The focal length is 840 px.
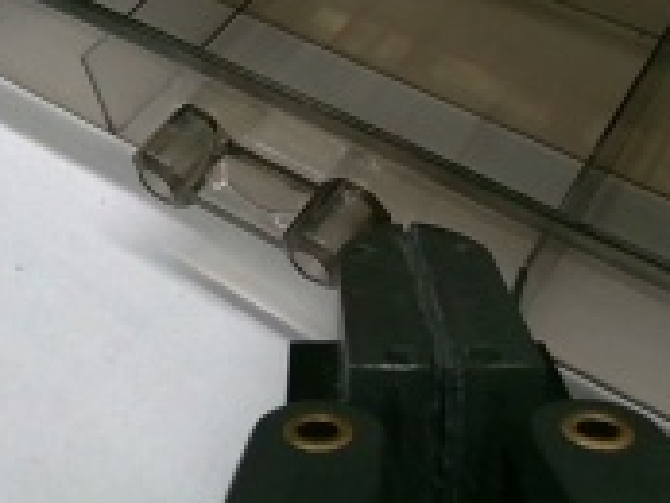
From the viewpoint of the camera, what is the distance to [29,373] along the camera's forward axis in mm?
120

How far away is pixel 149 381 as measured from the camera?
0.386 feet

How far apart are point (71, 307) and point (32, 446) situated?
0.070 ft

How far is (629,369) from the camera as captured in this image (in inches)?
4.49

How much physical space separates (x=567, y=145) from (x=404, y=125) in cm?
2.6

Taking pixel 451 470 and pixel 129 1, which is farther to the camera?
pixel 129 1

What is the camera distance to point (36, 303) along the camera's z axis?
126 millimetres

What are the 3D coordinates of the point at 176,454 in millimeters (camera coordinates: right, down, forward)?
(-21, 27, 112)

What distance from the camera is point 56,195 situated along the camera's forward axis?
0.137m

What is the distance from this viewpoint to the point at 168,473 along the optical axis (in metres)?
0.110

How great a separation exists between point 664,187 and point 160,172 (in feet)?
0.248

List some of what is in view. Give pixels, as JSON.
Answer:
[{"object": "clear handle", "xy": [261, 187]}]

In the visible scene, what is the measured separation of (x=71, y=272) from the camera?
0.128 m

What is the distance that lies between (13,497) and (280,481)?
6.5 centimetres

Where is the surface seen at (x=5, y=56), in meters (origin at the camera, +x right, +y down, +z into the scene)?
(-0.060, -0.036, 0.153)

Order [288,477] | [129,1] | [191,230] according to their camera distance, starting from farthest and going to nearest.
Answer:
[129,1], [191,230], [288,477]

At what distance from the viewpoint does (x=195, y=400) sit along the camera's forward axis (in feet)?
0.380
